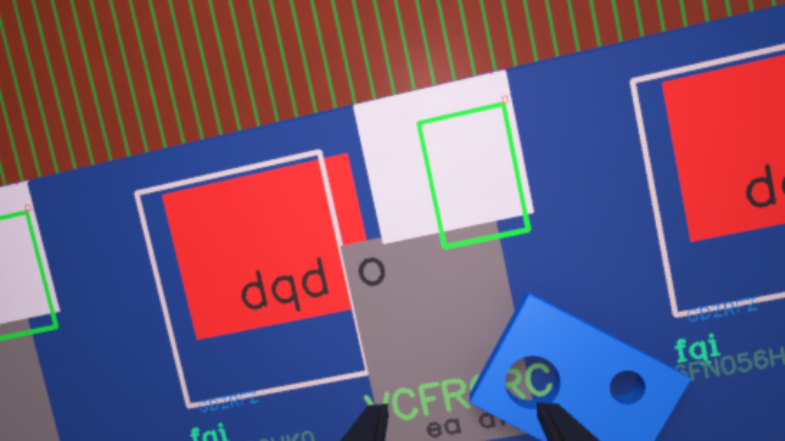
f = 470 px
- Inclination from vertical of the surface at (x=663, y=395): 90 deg
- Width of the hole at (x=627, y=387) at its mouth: 16 millimeters
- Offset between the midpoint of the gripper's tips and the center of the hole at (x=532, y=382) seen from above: 37 millimeters
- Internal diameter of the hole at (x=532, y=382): 25 millimeters
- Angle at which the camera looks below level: 82 deg
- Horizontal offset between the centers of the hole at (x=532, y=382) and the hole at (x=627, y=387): 42 millimeters
